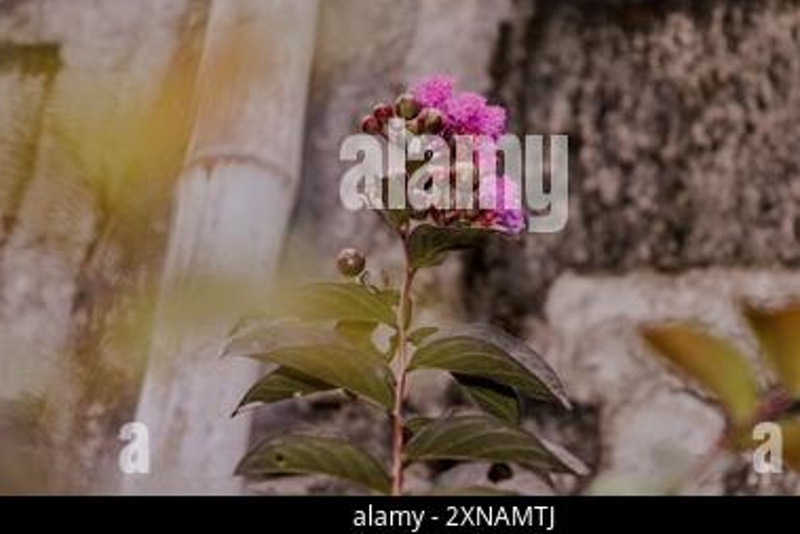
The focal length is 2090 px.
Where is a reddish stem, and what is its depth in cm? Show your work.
Pixel: (400, 383)
Edge pixels: (395, 494), (406, 239)
Size in the image = √((406 − 395)² + (494 − 239)²) = 255 px
Physical size ≈ 7.8 cm
Distance = focal length × physical size / size in the image = 2090 × 7.8 / 255 = 63.9 cm
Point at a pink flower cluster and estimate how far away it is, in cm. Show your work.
Pixel: (486, 134)
Edge pixels: (442, 77), (520, 231)
Size in the image = √((520 − 442)² + (231 − 77)²) = 173 px
Physical size ≈ 5.5 cm
Distance = focal length × physical size / size in the image = 2090 × 5.5 / 173 = 66.4 cm
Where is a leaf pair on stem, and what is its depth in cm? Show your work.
Pixel: (381, 378)
Edge pixels: (229, 349), (566, 404)
Size in the image = √((566 − 229)² + (404 − 349)²) = 341 px
Physical size ≈ 10.3 cm
Distance = focal length × physical size / size in the image = 2090 × 10.3 / 341 = 63.1 cm
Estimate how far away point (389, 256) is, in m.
0.79
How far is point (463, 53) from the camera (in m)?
0.81
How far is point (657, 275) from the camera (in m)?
0.76
